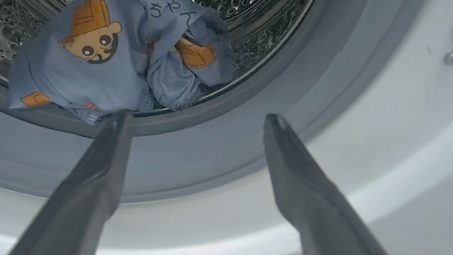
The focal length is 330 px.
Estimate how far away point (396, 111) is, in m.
0.18
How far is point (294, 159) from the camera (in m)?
0.08
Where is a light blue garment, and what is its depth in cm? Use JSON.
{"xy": [85, 65], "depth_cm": 23.6}
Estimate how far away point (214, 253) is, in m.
0.26
